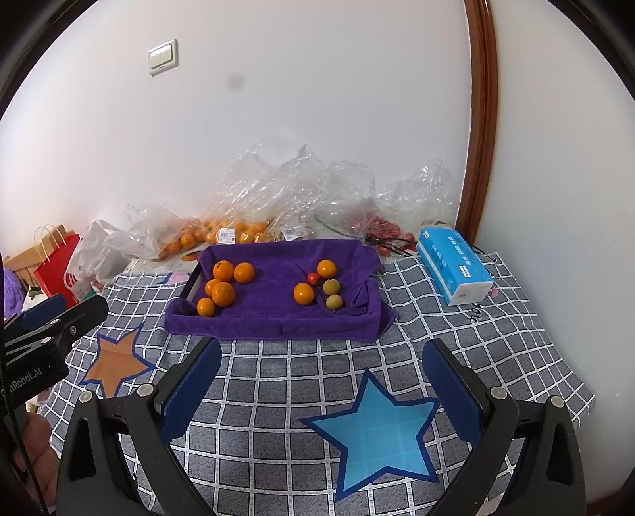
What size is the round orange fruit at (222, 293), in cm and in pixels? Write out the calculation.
True span ≈ 4.1 cm
Endpoints: (214, 285), (231, 303)
Apparent span = sqrt((231 - 214)^2 + (303 - 285)^2) = 25 px
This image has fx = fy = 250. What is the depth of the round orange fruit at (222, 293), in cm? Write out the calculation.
Depth = focal length * true span / apparent span = 250 * 4.1 / 25 = 41.0 cm
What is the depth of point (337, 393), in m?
0.278
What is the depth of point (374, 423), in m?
0.238
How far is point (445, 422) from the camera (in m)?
0.224
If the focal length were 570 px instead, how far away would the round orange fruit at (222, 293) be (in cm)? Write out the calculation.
Depth = focal length * true span / apparent span = 570 * 4.1 / 25 = 93.5 cm
